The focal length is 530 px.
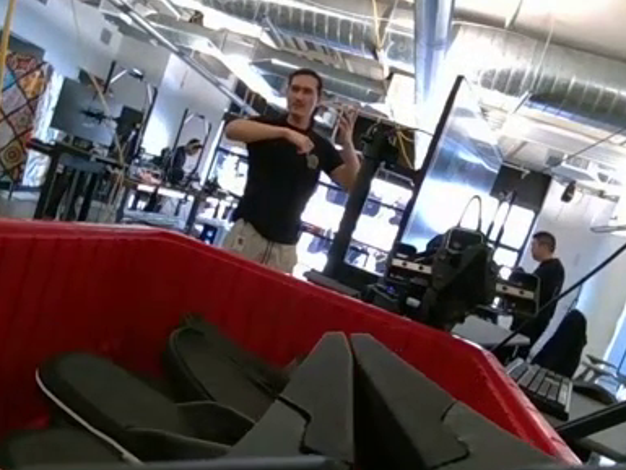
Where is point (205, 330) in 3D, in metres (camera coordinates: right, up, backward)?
(-0.117, -0.104, -0.564)

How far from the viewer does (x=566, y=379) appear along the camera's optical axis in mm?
1385

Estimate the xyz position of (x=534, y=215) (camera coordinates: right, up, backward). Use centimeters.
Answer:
(233.2, 20.0, -562.3)

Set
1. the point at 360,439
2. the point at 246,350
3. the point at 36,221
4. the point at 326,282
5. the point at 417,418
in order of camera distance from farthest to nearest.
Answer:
the point at 326,282, the point at 246,350, the point at 36,221, the point at 360,439, the point at 417,418

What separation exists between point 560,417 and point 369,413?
1052 mm

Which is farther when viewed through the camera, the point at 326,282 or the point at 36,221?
the point at 326,282

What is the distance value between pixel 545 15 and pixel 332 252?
3.462m

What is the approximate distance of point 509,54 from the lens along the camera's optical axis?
4139 mm

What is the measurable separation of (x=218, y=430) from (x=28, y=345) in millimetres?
185

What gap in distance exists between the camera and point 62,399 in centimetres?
35.5

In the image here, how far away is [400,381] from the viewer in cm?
8.1

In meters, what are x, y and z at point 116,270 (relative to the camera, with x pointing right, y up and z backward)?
(-0.213, -0.039, -0.561)

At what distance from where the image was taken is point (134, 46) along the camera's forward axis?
5990 millimetres

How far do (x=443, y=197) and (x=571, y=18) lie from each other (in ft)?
10.889

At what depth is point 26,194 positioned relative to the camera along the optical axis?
600.0 centimetres

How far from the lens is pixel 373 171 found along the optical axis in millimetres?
1323

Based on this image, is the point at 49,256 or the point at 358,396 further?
the point at 49,256

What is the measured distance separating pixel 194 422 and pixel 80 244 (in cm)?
20.2

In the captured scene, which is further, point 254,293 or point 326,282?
point 326,282

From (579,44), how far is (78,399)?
4.631 meters

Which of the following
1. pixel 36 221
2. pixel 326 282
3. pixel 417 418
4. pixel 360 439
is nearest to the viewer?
pixel 417 418

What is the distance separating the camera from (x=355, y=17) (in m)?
4.465

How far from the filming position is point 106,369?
1.345 ft
